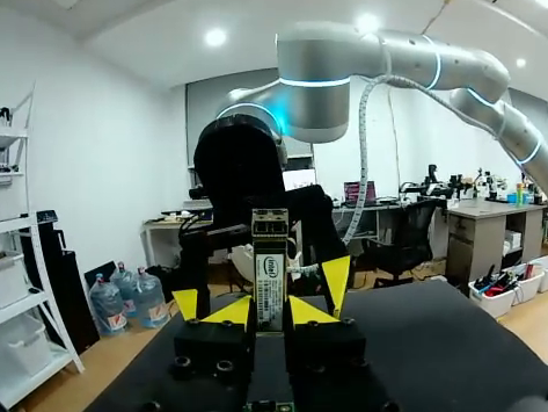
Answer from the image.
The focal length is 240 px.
Tell me the distance from the viewpoint to the spot at pixel <397, 143>. Tell me briefly.
Answer: Approximately 2.7 metres.
Tell me the distance from the viewpoint to the spot at pixel <64, 141>. Tell me briefly.
Answer: Approximately 1.4 metres.
Tell me the distance from the viewpoint to the spot at pixel <431, 270>. Tell me briefly.
Answer: Approximately 2.2 metres.
Tell me the distance from the viewpoint to the spot at pixel <146, 218>. Tell me briefly.
Answer: Approximately 2.6 metres.
Tell me the distance from the viewpoint to the spot at pixel <97, 47>. Tell me briefly.
Answer: Approximately 1.5 metres.
